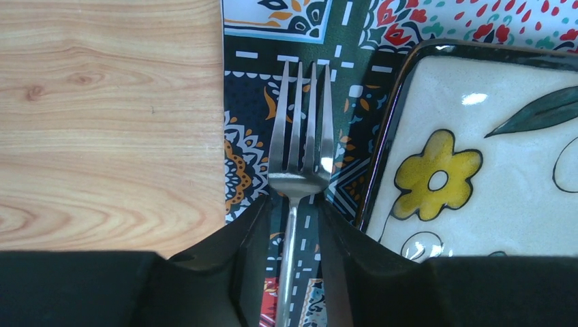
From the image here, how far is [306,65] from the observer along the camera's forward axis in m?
0.12

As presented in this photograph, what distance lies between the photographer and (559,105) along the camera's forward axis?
119 mm

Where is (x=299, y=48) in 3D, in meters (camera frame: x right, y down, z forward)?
(0.002, -0.046, 0.115)

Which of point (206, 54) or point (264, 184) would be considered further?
point (264, 184)

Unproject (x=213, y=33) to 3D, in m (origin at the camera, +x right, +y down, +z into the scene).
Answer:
(-0.031, -0.052, 0.113)

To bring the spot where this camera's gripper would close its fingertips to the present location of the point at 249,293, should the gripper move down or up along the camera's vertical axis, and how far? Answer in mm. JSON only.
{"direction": "down", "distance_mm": 21}

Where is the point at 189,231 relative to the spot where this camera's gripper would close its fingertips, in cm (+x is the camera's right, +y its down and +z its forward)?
(-5.6, 1.7, 0.9)

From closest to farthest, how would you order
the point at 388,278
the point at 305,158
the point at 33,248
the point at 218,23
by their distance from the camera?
the point at 388,278
the point at 218,23
the point at 305,158
the point at 33,248

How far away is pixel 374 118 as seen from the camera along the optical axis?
0.13 m

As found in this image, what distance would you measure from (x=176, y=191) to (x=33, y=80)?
0.237 feet

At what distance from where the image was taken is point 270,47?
114 mm

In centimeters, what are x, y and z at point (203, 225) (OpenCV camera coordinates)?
(-4.9, 3.1, 15.7)

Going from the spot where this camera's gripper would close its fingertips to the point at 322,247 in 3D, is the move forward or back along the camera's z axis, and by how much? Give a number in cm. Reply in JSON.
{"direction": "back", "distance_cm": 2.4}

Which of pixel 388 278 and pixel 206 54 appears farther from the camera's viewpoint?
pixel 206 54

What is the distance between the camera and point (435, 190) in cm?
14.1

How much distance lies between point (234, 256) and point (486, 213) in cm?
13.8

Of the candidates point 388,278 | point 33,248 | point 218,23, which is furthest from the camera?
point 33,248

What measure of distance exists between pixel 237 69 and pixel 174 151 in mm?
49

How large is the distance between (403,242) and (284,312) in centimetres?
8.9

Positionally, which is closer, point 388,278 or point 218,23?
point 388,278

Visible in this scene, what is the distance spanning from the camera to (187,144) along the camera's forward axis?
0.13 meters

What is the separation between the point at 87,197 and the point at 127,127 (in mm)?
46

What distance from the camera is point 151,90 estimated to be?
122mm

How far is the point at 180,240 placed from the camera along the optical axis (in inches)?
6.35

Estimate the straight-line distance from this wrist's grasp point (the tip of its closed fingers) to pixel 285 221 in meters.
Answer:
0.01

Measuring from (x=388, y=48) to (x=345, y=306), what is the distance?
0.10 metres

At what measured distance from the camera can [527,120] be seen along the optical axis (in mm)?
123
